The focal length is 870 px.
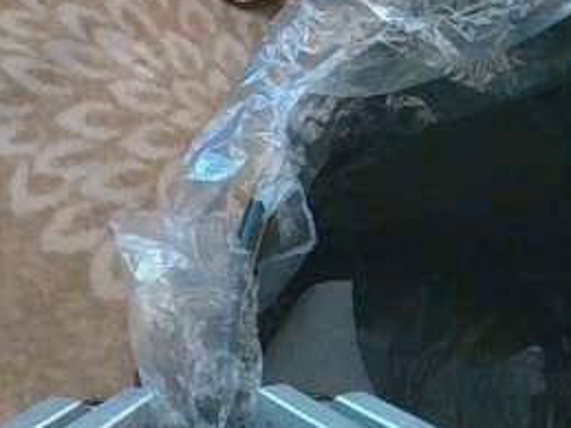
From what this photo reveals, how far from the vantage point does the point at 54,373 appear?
1.756 feet

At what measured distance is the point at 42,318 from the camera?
1.813ft

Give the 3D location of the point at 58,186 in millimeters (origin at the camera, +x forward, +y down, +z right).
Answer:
(619, -20, -164)

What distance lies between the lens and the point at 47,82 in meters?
0.673

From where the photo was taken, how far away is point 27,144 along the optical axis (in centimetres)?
62.7

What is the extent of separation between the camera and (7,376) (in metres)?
0.520

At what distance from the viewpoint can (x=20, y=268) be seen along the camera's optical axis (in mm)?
567

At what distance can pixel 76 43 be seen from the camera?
0.712 metres

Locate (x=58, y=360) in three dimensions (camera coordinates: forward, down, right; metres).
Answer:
(0.542, 0.094, -0.143)

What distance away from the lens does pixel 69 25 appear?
2.366 feet

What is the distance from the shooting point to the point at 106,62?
2.342 feet
